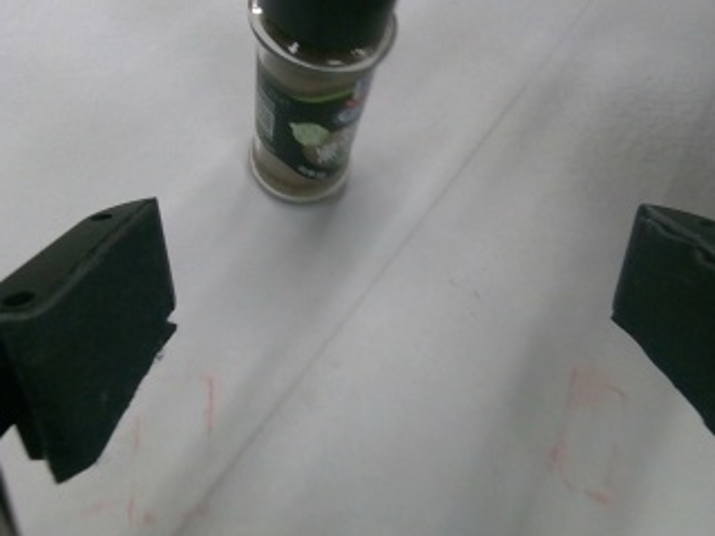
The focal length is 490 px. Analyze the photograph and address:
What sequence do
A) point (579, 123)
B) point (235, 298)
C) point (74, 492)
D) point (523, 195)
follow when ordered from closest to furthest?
point (74, 492) → point (235, 298) → point (523, 195) → point (579, 123)

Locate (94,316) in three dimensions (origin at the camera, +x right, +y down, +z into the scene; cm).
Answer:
(-3.8, 0.7, 7.0)

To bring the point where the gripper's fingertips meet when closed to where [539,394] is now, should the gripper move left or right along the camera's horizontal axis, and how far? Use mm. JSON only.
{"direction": "right", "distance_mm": 64}

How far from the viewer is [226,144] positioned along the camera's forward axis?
0.204 meters

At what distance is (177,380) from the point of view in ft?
0.537

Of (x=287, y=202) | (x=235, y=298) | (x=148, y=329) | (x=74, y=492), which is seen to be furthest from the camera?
(x=287, y=202)

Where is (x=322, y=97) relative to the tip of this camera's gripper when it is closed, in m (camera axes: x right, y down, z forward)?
(-0.016, -0.046, 0.035)

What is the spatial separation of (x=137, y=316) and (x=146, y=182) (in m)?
0.128

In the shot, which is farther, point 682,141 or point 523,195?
point 682,141

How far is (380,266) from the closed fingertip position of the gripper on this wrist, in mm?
88

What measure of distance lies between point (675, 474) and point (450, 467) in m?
0.093

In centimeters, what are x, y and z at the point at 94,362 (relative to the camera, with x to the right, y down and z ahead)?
(-3.8, 1.4, 7.0)

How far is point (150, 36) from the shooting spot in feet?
0.718

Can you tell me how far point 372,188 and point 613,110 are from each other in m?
0.151

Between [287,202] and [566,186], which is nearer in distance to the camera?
[287,202]

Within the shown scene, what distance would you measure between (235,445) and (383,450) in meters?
0.050

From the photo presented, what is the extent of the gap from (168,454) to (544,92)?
24.2cm

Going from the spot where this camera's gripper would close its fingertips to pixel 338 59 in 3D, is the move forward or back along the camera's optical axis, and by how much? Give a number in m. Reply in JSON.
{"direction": "forward", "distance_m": 0.023}

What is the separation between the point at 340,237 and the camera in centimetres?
19.7

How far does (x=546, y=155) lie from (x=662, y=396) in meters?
0.120

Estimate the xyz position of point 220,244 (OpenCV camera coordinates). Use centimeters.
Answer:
(-5.2, -0.9, 18.6)

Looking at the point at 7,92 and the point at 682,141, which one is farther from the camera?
the point at 682,141

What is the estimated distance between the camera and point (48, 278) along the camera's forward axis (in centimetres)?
6.6

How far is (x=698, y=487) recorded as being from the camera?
0.184 meters

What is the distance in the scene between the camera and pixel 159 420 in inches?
6.21

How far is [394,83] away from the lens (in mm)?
236

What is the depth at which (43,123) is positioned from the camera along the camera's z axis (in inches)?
7.54
